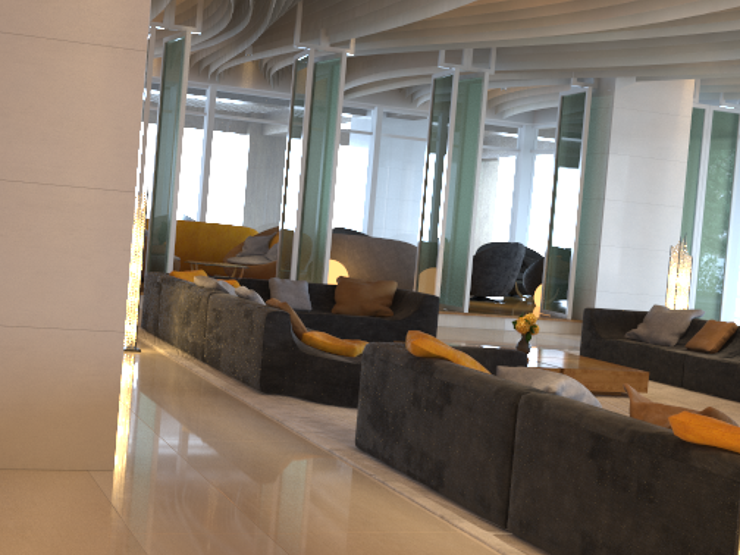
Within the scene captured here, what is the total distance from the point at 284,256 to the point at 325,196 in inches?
38.9

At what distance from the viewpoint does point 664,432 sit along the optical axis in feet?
14.0

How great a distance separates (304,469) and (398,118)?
18812 millimetres

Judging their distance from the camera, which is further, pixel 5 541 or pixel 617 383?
pixel 617 383

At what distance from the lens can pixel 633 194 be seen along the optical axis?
17.7 m

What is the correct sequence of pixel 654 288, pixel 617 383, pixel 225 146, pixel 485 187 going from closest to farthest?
pixel 617 383, pixel 654 288, pixel 225 146, pixel 485 187

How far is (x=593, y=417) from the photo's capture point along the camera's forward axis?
462 centimetres

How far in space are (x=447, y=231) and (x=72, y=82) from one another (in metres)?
12.4

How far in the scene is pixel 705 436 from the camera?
157 inches

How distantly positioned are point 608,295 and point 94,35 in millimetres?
12804

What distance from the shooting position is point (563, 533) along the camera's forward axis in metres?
4.72

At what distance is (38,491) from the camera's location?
17.5 feet

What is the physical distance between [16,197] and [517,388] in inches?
90.3

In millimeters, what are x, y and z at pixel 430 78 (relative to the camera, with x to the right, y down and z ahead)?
(935, -3041, 19903)

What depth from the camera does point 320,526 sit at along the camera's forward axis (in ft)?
16.7

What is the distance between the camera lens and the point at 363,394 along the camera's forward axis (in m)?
6.77

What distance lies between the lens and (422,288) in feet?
58.2

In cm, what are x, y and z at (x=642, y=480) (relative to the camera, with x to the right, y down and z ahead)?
(90, 67, 425)

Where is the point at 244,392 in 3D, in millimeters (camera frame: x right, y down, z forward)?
(-842, 775, 8778)

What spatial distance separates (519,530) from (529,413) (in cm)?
46

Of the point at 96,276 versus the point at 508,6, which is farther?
the point at 508,6

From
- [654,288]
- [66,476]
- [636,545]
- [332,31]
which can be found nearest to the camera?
[636,545]

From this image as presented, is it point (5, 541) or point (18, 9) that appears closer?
point (5, 541)
